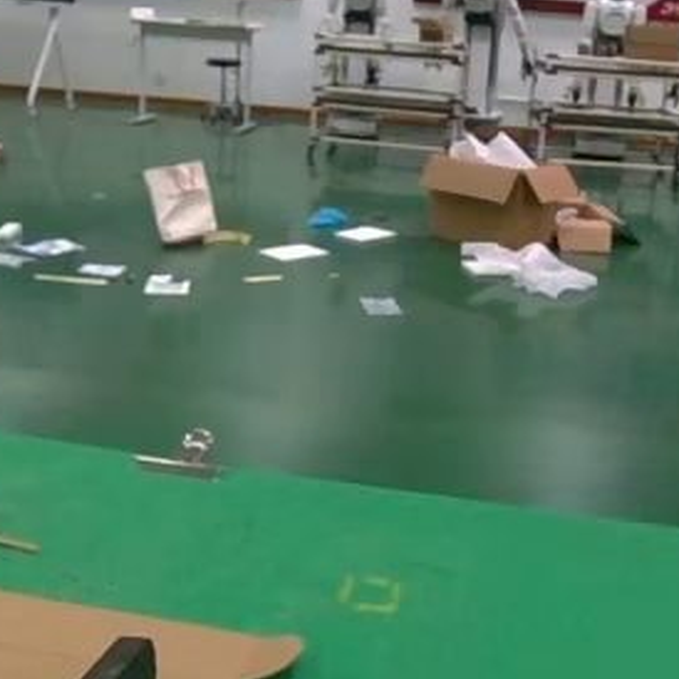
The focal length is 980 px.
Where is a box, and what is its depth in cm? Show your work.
Location: (479, 201)
Opposite edges: (431, 198), (559, 207)
Size in pixels = sqrt((559 - 431)^2 + (207 - 198)^2) = 128 px
True size ≈ 61.5 cm
Depth = focal length * true size / size in pixels = 980 * 61.5 / 128 = 470.9 cm
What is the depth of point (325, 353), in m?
3.215
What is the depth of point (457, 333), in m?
3.464
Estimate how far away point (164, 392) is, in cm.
285.2
